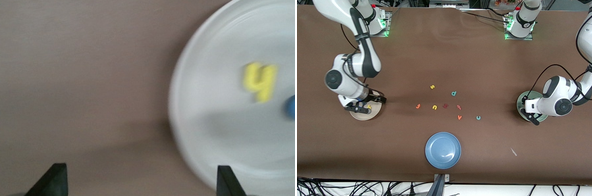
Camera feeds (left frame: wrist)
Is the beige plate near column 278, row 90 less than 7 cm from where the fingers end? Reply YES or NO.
NO
